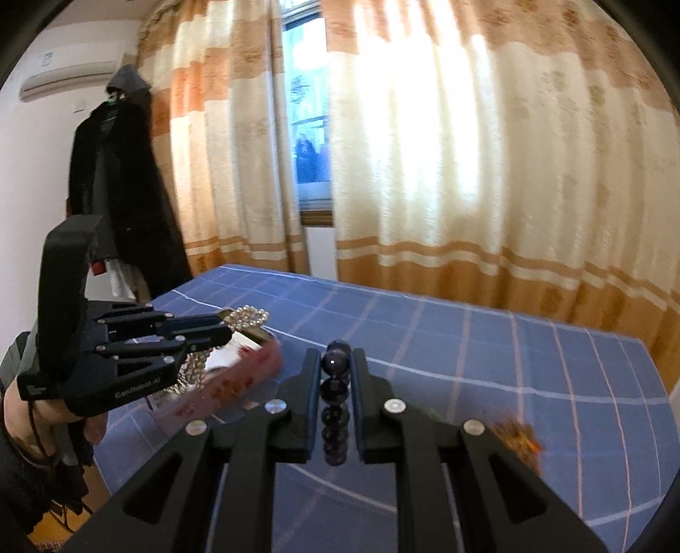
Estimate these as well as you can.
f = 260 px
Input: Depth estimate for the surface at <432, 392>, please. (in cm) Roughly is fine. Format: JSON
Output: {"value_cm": 28}
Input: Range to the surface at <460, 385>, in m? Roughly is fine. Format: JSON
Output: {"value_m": 0.28}
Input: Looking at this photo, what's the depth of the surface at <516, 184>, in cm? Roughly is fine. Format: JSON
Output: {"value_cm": 55}
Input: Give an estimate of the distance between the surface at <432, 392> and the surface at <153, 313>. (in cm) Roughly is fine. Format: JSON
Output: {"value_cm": 31}
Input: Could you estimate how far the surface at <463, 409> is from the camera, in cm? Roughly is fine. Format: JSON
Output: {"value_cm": 25}
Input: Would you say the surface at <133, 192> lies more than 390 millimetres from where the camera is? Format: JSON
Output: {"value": true}
